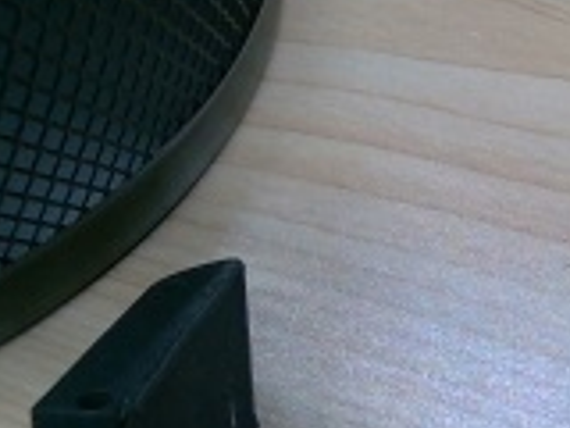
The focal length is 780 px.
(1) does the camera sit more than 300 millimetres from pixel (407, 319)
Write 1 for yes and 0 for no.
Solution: 0
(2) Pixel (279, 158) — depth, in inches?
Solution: 5.2 inches.
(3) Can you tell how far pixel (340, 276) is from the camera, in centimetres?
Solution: 11.8 centimetres.
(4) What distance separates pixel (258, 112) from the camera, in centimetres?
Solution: 13.7 centimetres.
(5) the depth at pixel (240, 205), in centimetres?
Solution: 12.7 centimetres.
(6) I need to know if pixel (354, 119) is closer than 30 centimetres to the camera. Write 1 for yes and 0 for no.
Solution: 1
